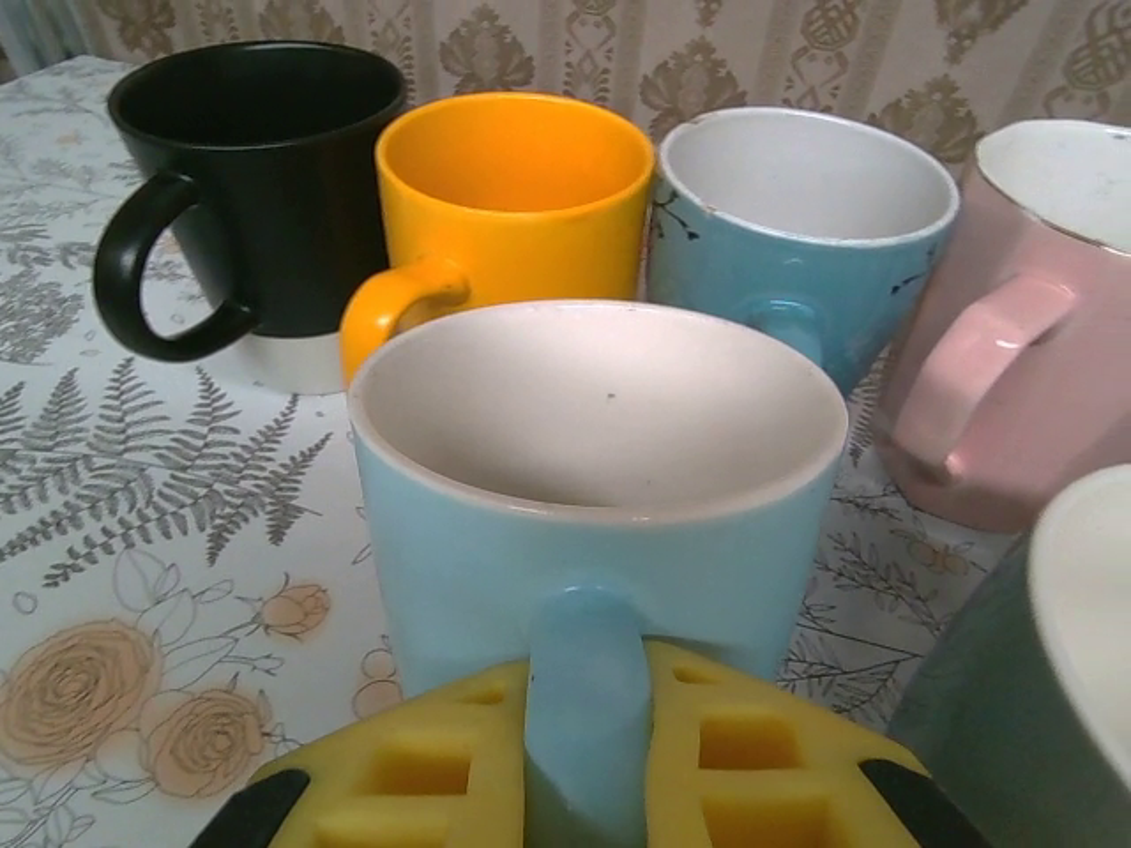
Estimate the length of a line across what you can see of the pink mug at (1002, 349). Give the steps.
Real size ≈ 12.4 cm
Opposite edges: (1002, 129), (1002, 530)
Size in the image = 530 − 129 = 401 px
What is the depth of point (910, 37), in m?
0.383
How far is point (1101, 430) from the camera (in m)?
0.180
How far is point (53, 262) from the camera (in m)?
0.316
